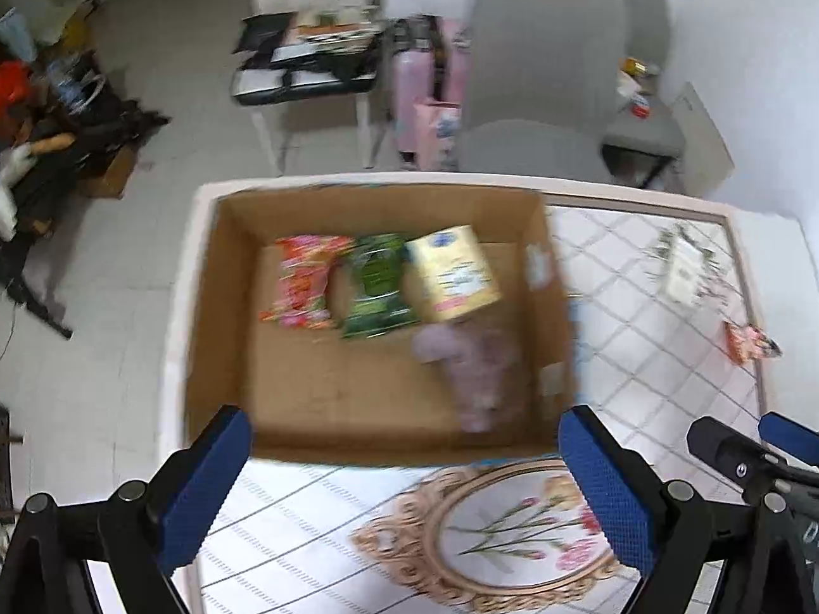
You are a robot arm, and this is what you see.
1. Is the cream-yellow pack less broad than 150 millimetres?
yes
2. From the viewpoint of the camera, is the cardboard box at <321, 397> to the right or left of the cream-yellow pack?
left
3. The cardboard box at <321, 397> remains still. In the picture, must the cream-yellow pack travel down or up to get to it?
down
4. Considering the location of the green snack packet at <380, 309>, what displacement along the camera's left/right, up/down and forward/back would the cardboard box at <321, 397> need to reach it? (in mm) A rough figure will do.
right: 65 / up: 95 / back: 10
